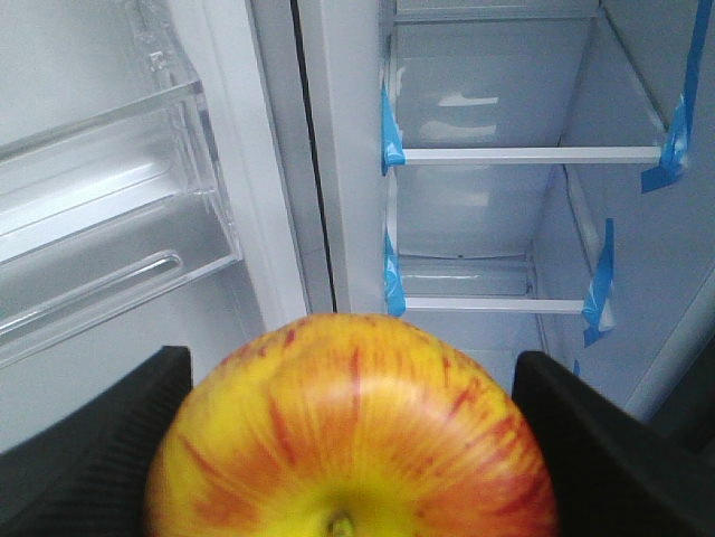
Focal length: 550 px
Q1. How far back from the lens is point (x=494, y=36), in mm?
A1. 814

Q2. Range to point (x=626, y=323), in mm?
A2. 679

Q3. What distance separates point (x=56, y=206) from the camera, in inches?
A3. 10.2

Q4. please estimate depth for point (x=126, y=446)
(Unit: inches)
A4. 3.3

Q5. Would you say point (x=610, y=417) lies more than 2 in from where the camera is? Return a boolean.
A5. True

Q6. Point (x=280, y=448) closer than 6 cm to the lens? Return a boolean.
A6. False

